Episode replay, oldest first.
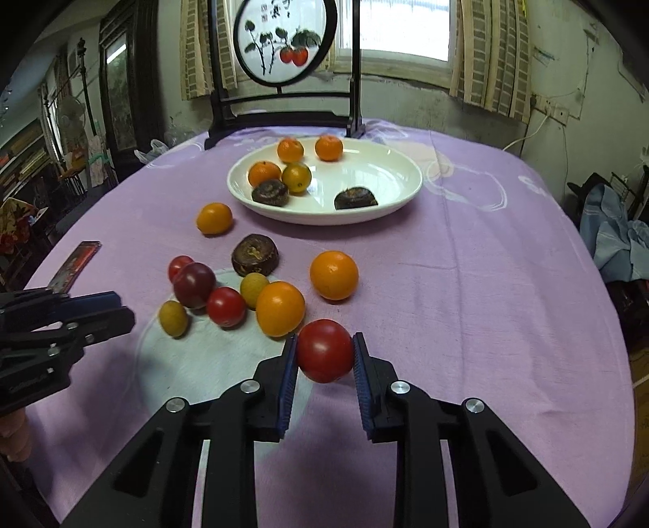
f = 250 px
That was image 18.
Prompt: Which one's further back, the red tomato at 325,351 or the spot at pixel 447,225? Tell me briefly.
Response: Probably the spot at pixel 447,225.

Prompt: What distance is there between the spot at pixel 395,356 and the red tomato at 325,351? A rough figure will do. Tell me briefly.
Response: About 8 centimeters apart.

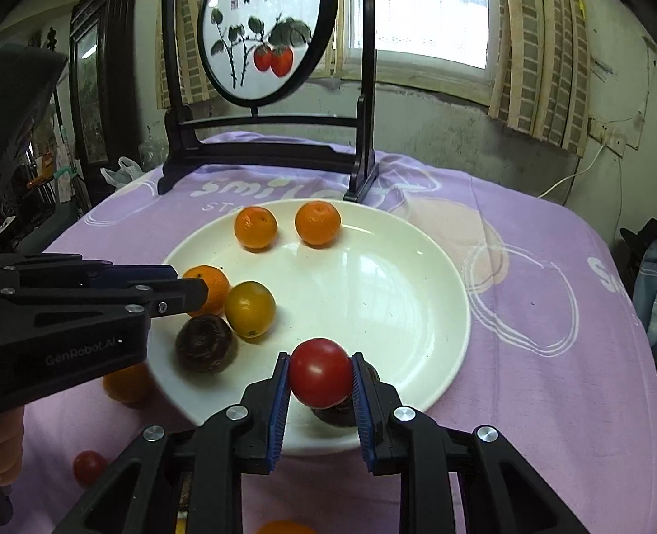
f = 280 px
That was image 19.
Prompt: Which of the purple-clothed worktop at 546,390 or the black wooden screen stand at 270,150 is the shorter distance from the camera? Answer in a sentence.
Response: The purple-clothed worktop is nearer the lens.

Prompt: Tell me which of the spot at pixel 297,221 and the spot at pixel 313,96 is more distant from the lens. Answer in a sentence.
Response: I'd go with the spot at pixel 313,96.

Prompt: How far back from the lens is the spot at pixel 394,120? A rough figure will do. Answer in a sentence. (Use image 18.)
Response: The depth is 93 centimeters.

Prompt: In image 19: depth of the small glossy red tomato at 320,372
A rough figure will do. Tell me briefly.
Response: Looks like 10 centimeters.

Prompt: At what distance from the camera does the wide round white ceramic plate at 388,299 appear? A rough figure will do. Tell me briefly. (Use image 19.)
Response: Close to 23 centimeters.

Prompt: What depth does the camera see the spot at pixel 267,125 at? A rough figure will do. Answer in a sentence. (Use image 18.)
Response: The spot at pixel 267,125 sits about 50 centimeters away.

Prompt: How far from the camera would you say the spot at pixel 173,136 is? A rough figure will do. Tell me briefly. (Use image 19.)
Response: Approximately 41 centimeters.

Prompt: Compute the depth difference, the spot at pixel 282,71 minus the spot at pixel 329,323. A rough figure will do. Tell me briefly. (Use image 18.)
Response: 28 centimeters more distance.

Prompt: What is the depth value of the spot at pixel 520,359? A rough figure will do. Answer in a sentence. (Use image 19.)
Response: The spot at pixel 520,359 sits about 18 centimeters away.

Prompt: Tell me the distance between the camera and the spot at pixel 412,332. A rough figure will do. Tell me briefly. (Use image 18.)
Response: Roughly 18 centimeters from the viewpoint.

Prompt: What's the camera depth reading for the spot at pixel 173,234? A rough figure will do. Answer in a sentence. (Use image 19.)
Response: The camera is 31 centimeters from the spot at pixel 173,234.

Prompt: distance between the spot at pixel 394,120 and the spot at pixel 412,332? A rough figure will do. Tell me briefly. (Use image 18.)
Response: Just about 108 centimeters.

